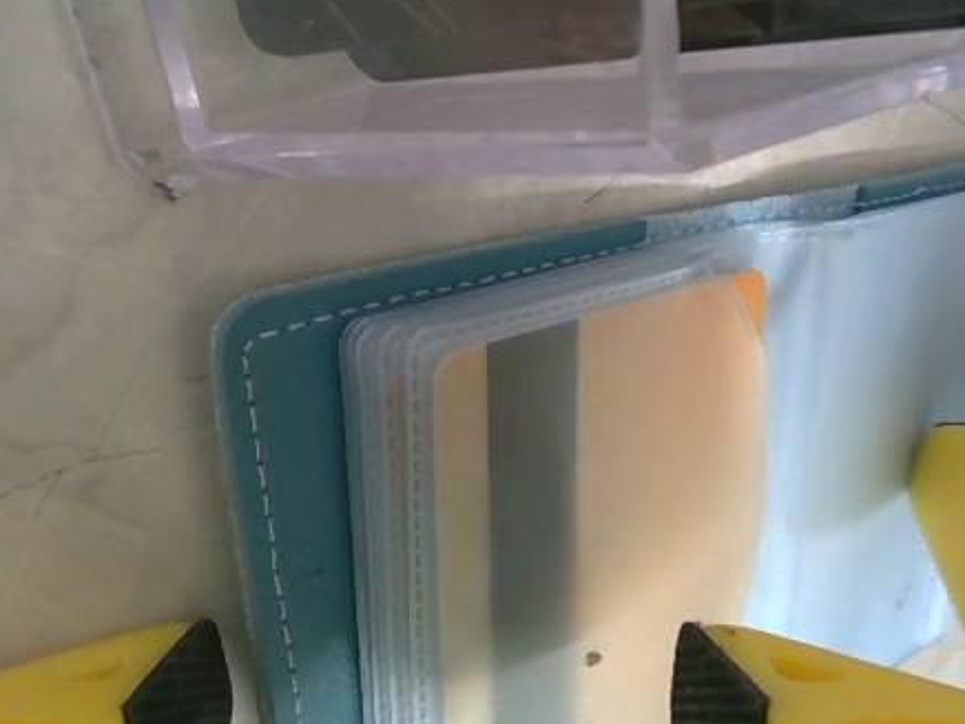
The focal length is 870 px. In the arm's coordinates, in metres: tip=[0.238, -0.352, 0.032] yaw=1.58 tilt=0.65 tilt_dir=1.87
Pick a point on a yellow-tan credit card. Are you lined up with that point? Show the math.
Yellow-tan credit card: pixel (629, 539)
Where the gripper would land if lowered straight down: (440, 665)
Offset right in the picture ~ 0.028 m
Offset up in the picture ~ 0.007 m
Picture right, in the arm's axes = (cos(yaw), sin(yaw)) = (cos(1.58), sin(1.58)) = (-0.009, 1.000)
Picture up, in the arm's axes = (-sin(yaw), cos(yaw)) = (-1.000, -0.009)
Move = offset right * picture right + offset up * picture up = 0.028 * (-0.009, 1.000) + 0.007 * (-1.000, -0.009) = (-0.007, 0.028) m
Target = tip + move = (0.238, -0.352) + (-0.007, 0.028) = (0.231, -0.324) m
Length of the move = sqrt((-0.007)**2 + 0.028**2) = 0.029 m
Lined up (within 0.02 m)? 0.029 >= 0.02, so no
